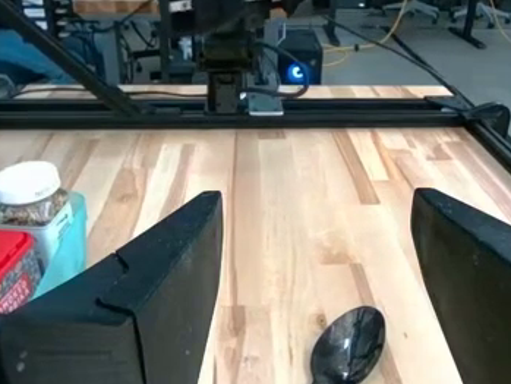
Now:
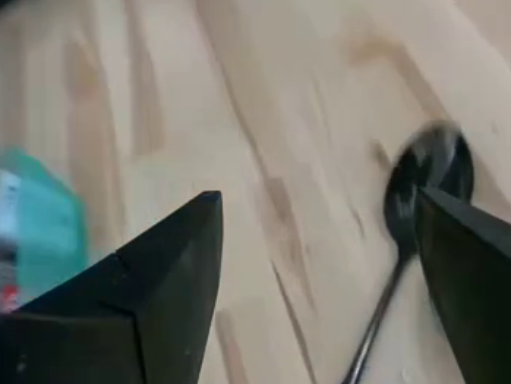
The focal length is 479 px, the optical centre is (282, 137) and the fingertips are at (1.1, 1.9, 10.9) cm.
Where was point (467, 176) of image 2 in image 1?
[378, 348]
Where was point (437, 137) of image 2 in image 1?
[365, 312]
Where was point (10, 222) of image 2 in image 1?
[55, 234]
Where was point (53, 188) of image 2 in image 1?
[82, 237]
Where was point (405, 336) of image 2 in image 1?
out of view
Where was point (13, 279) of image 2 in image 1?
[34, 280]
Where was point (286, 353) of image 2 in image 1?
out of view
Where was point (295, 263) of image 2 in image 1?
[232, 364]
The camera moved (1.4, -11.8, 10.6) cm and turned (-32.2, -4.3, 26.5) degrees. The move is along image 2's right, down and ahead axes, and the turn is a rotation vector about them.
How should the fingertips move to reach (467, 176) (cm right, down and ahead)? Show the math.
Same point in image 1: (378, 348)
Lens distortion: small
Without the rotation = (378, 348) rotated by (32.2, 4.3, -26.5) degrees = (431, 6)
Shift in y = 6 - 176 = -170 px
Pixels from centre = 6 - 137 = -131 px
Depth = (focal length * move down - pixels from centre * move ahead) / shift = (479 * (-11.8) - (-131) * 10.6) / (-170) = (-5652.2 - (-1388.6)) / (-170) = -4263.6 / (-170) = 25.1 cm
Right of the camera = (x - centre x) * depth / focal length = (467 - 282) * 25.1 / 479 = 9.7 cm
Down from the camera = (y - centre y) * depth / focal length = (176 - 137) * 25.1 / 479 = 2.0 cm
From the fingertips = (right, down, depth) - fingertips = (9.7, 2.0, 25.1) - (1.1, 1.9, 10.9) = (8.6, 0.1, 14.2) cm
Is that point where the fingertips would close? no
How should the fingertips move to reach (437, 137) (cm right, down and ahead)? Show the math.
Same point in image 1: (365, 312)
Lens distortion: small
Without the rotation = (365, 312) rotated by (32.2, 4.3, -26.5) degrees = (408, -20)
Shift in y = -20 - 137 = -157 px
Pixels from centre = -20 - 137 = -157 px
Depth = (focal length * move down - pixels from centre * move ahead) / shift = (479 * (-11.8) - (-157) * 10.6) / (-157) = (-5652.2 - (-1664.2)) / (-157) = -3988 / (-157) = 25.4 cm
Right of the camera = (x - centre x) * depth / focal length = (437 - 282) * 25.4 / 479 = 8.2 cm
Down from the camera = (y - centre y) * depth / focal length = (137 - 137) * 25.4 / 479 = 0.0 cm
From the fingertips = (right, down, depth) - fingertips = (8.2, 0.0, 25.4) - (1.1, 1.9, 10.9) = (7.1, -1.9, 14.5) cm
Is that point where the fingertips would close? no
